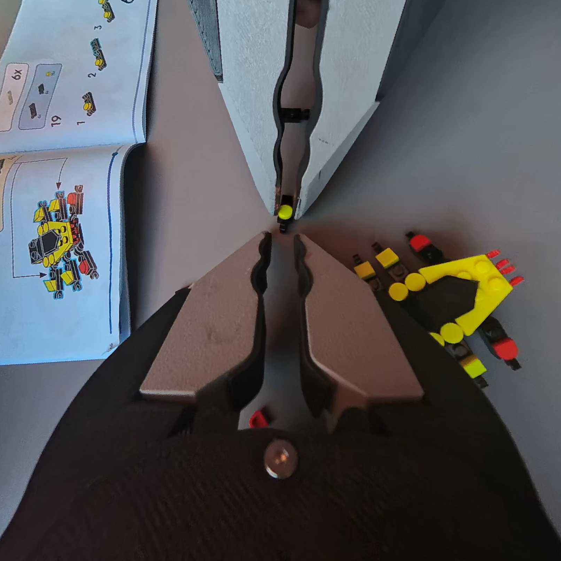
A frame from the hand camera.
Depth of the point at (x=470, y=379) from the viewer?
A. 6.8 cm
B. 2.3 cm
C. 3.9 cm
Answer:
A
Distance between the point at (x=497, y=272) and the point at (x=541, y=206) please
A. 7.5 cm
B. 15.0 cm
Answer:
A
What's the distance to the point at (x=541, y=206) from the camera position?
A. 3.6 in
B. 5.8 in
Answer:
B
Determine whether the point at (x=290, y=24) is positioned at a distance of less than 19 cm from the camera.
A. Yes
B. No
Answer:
A
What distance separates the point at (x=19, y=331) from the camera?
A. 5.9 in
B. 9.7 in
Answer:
A
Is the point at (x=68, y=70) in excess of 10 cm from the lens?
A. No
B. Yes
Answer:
B
